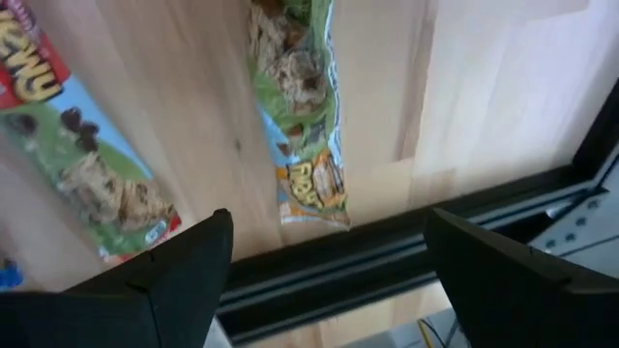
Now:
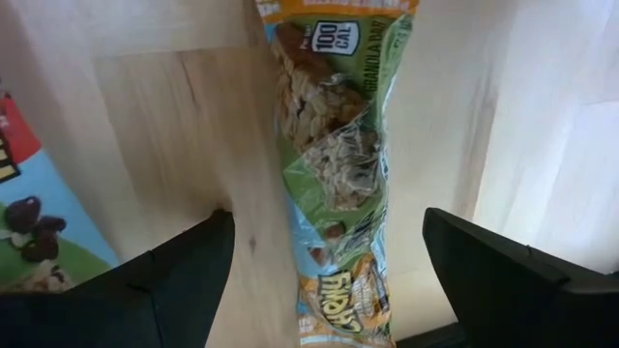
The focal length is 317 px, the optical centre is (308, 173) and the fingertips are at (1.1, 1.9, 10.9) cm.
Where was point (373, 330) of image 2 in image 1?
[332, 207]
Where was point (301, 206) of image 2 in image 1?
[268, 112]
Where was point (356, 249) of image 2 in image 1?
[314, 145]
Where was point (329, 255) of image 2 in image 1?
[292, 149]
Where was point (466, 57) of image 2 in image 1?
out of view
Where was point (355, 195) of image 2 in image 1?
[309, 102]
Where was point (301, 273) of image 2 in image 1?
[275, 165]
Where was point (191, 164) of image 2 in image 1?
[178, 76]
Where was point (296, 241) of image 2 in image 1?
[268, 139]
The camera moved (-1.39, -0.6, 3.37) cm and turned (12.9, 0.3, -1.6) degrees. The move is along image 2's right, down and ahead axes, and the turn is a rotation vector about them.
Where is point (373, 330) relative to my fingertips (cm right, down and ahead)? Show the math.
Match in image 1: (332, 207)
Lens distortion: small
Corrected for the turn = (332, 207) rotated by (-12.9, -0.3, 1.6) degrees = (329, 283)
Parallax in y = 283 - 330 = -47 px
Pixels from centre = 283 - 173 = 110 px
Depth = (focal length * move down - pixels from centre * move ahead) / parallax = (317 * (-0.6) - 110 * 3.37) / (-47) = (-190.2 - 370.7) / (-47) = -560.9 / (-47) = 11.9 cm
Right of the camera = (x - centre x) * depth / focal length = (373 - 308) * 11.9 / 317 = 2.4 cm
Down from the camera = (y - centre y) * depth / focal length = (330 - 173) * 11.9 / 317 = 5.9 cm
From the fingertips = (right, down, depth) - fingertips = (2.4, 5.9, 11.9) - (1.1, 1.9, 10.9) = (1.3, 4.0, 1.0) cm
Would the fingertips close on that exact spot? no
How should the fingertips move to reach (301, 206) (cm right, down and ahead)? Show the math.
Match in image 1: (268, 112)
Lens distortion: small
Corrected for the turn = (268, 112) rotated by (-12.9, -0.3, 1.6) degrees = (268, 183)
Parallax in x = 268 - 301 = -33 px
Pixels from centre = 268 - 308 = -40 px
Depth = (focal length * move right - pixels from centre * move ahead) / parallax = (317 * (-1.39) - (-40) * 3.37) / (-33) = (-440.63 - (-134.8)) / (-33) = -305.83 / (-33) = 9.3 cm
Right of the camera = (x - centre x) * depth / focal length = (301 - 308) * 9.3 / 317 = -0.2 cm
Down from the camera = (y - centre y) * depth / focal length = (206 - 173) * 9.3 / 317 = 1.0 cm
From the fingertips = (right, down, depth) - fingertips = (-0.2, 1.0, 9.3) - (1.1, 1.9, 10.9) = (-1.3, -0.9, -1.6) cm
Would the fingertips close on that exact spot? maybe
